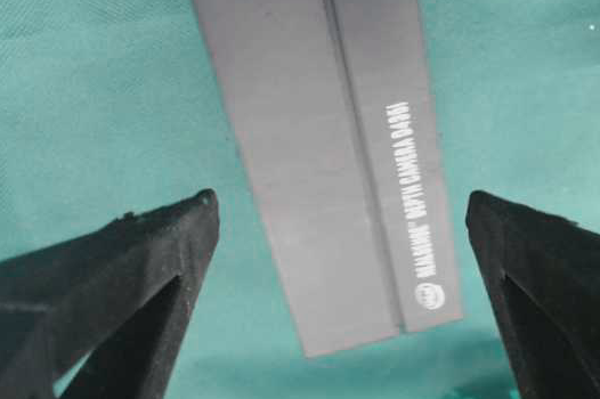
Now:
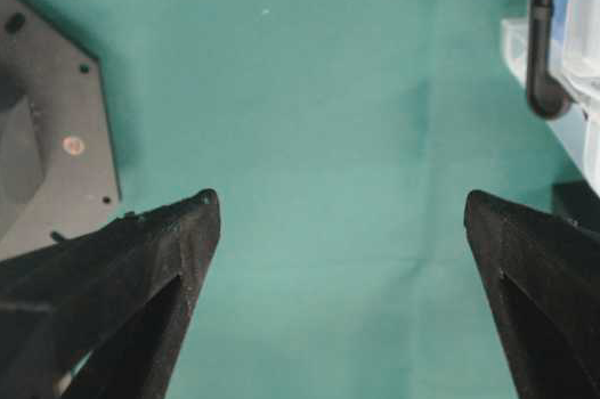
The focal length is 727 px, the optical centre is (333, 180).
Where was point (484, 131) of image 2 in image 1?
out of view
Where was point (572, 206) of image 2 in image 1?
out of view
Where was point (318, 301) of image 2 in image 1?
out of view
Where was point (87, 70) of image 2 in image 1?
out of view
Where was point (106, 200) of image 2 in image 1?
out of view
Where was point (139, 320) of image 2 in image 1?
on the gripper
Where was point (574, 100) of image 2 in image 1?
out of view
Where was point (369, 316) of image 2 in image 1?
out of view
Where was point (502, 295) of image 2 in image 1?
on the gripper
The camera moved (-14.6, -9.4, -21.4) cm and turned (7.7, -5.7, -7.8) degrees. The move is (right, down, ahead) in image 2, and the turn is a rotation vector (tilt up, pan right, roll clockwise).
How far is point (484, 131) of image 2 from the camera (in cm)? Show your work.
Match in image 1: out of view, so can't triangulate
Depth: about 43.1 cm
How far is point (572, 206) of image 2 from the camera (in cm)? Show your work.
Match in image 1: out of view, so can't triangulate
Depth: about 43.0 cm
